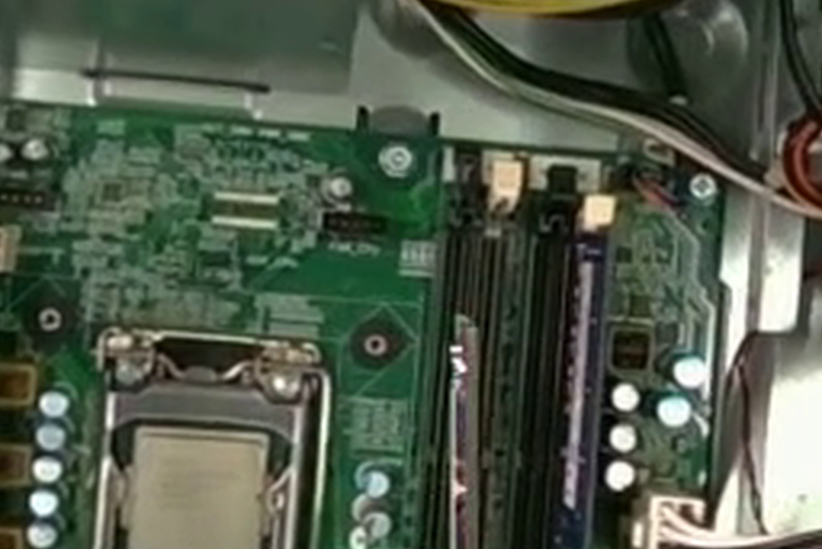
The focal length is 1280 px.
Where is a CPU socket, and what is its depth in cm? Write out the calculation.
Pixel: (216, 418)
Edges: (99, 486), (298, 497)
Span in the image = sqrt((298 - 99)^2 + (497 - 486)^2) = 199 px
Actual span ≈ 4.5 cm
Depth = focal length * actual span / span in the image = 1280 * 4.5 / 199 = 28.9 cm
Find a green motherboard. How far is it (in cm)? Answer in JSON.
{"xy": [72, 515], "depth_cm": 29.0}
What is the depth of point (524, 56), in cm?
30.6
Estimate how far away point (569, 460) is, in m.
0.279
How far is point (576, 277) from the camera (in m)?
0.291
